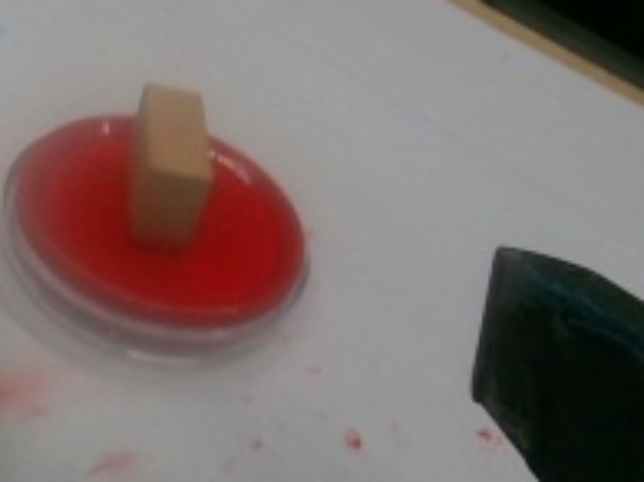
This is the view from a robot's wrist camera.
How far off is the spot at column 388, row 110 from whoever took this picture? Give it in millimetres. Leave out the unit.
308

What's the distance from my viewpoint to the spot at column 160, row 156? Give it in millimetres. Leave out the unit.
156

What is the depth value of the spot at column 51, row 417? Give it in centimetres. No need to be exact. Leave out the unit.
14

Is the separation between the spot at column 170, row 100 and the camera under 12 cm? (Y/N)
N

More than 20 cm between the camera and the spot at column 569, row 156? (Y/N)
Y

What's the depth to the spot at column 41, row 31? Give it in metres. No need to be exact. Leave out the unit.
0.25

